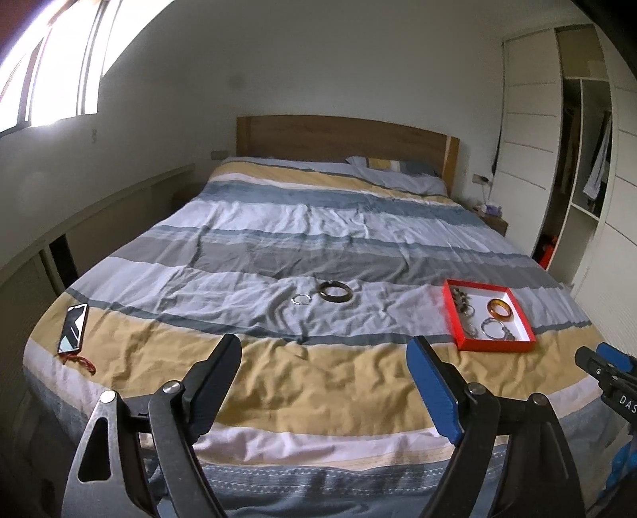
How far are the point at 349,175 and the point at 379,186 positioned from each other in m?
0.216

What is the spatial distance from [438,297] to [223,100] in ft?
7.057

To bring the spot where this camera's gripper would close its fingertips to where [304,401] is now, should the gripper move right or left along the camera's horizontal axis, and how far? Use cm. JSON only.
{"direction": "left", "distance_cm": 2.7}

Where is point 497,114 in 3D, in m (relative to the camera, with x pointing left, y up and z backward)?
(-1.611, 1.451, -1.493)

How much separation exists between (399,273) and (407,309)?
0.148 metres

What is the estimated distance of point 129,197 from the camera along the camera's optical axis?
1154mm

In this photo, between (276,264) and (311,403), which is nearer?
(311,403)

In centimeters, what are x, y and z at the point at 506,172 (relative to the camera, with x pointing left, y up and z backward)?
(-164.0, 88.3, -161.2)

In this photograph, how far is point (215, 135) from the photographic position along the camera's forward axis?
175.4 centimetres

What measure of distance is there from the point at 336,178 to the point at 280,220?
0.776m

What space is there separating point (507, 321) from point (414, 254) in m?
0.368

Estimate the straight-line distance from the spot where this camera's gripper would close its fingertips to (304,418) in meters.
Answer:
0.231

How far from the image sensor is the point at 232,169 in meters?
1.436

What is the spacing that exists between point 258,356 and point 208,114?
2.157 metres

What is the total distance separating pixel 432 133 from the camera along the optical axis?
1.650 meters

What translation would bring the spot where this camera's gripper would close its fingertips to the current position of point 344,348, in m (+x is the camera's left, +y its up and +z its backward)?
(-0.037, -0.101, -0.284)

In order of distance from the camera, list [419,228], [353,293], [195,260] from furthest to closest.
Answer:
[419,228], [195,260], [353,293]

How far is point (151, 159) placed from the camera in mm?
1277

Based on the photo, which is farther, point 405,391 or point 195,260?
point 195,260

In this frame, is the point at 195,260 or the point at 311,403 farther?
the point at 195,260

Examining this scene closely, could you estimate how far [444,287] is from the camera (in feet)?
1.874

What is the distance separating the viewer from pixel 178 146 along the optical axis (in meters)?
1.573

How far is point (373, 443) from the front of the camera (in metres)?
0.259

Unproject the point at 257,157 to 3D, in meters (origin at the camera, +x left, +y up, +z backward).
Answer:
(0.537, 0.930, -1.805)

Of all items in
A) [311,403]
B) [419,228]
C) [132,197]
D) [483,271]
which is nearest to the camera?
[311,403]

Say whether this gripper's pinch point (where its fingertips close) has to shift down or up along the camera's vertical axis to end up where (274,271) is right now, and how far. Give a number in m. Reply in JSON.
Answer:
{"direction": "up", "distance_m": 0.033}

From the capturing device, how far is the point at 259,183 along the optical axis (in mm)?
1370
